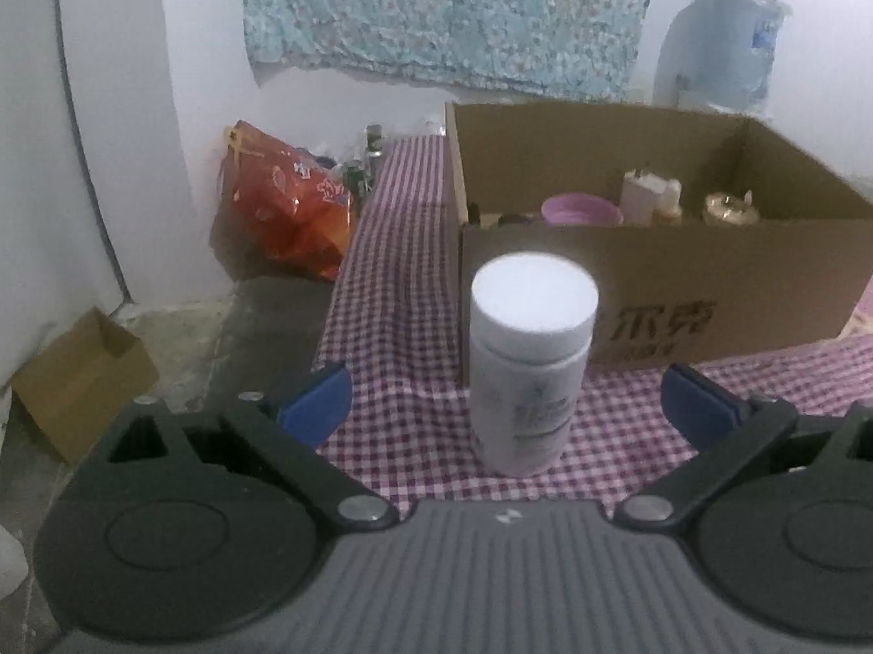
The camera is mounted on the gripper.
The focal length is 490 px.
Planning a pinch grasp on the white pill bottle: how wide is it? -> Something like 0.052m.
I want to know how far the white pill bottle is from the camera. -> It's about 0.206m away.
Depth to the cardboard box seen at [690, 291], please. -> About 0.283m.
